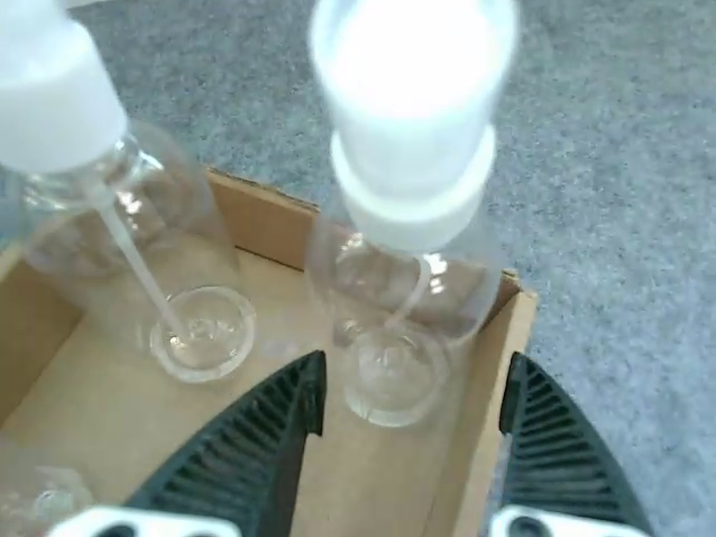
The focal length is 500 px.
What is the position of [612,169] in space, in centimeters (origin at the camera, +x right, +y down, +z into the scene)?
(11.2, -4.4, 22.1)

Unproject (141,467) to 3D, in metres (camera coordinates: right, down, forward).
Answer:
(-0.070, 0.064, 0.166)

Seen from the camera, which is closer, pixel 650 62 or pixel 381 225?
pixel 381 225

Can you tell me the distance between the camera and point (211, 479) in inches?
3.31

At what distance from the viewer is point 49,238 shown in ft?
0.340

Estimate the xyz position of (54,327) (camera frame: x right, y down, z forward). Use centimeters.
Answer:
(-10.4, 2.0, 17.7)

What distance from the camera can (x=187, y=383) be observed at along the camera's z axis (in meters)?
0.179

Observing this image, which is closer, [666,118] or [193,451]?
[193,451]

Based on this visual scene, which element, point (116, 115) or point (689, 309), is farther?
point (689, 309)

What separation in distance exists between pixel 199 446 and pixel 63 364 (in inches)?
4.68

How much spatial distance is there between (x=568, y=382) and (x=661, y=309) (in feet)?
0.161

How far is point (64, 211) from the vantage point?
0.100 metres

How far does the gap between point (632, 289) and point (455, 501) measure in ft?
0.375

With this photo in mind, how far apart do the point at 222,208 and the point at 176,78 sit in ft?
0.346

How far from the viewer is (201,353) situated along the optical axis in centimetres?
18.4

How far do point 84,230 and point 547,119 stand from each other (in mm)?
204

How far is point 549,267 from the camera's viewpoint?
19.9 centimetres

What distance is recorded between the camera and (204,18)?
27.2 cm

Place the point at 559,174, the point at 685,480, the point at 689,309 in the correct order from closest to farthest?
the point at 685,480 < the point at 689,309 < the point at 559,174

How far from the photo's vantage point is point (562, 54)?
0.841 ft

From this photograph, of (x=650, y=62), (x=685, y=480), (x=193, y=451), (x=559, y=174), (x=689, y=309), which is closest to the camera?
(x=193, y=451)

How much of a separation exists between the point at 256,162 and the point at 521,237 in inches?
4.68

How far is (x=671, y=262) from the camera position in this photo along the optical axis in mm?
199
